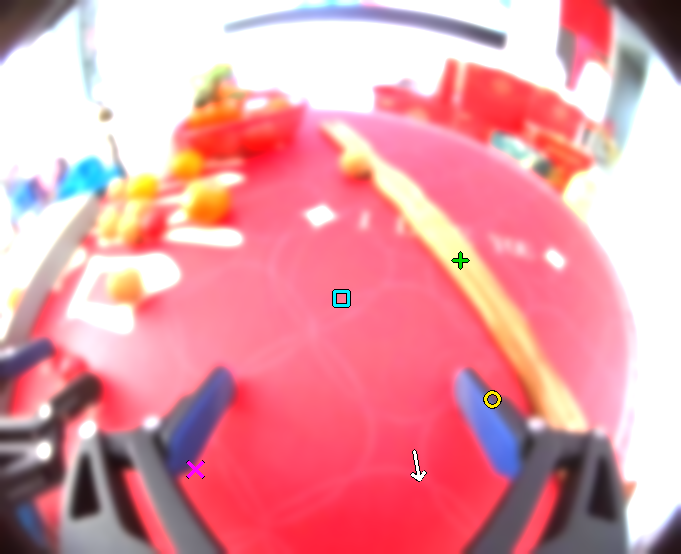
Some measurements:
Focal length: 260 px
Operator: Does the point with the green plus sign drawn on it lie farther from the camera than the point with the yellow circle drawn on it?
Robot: Yes.
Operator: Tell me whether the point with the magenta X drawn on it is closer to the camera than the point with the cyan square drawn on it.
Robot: Yes.
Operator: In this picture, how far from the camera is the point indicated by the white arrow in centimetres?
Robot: Approximately 8.5 cm.
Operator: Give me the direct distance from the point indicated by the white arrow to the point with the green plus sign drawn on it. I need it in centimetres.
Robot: Approximately 11.8 cm.
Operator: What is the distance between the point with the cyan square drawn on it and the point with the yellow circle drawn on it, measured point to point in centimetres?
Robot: Approximately 8.8 cm.
